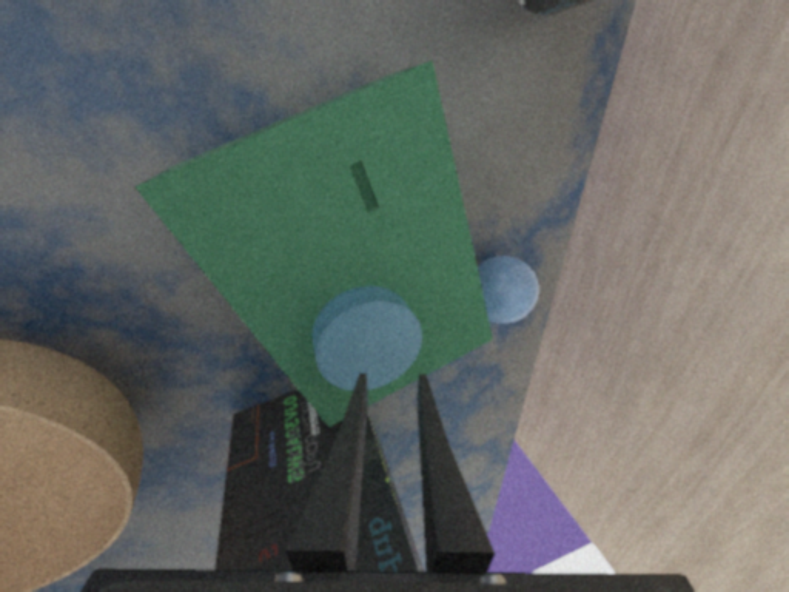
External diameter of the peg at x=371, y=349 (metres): 0.048
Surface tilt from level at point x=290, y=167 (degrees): 0
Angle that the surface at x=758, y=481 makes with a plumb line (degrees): 0
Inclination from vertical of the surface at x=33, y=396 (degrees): 2
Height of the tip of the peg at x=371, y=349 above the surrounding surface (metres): 0.014
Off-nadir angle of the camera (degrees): 35
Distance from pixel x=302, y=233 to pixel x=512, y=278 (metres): 0.122
